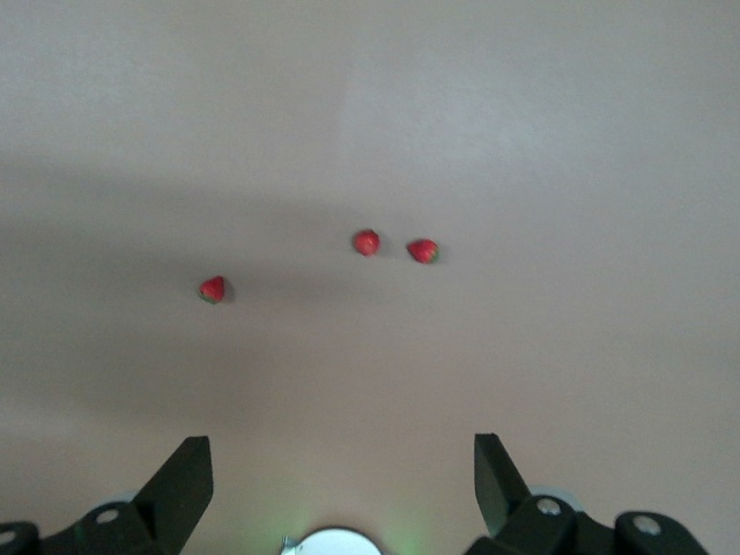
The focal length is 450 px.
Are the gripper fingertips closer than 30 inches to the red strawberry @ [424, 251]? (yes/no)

Yes.

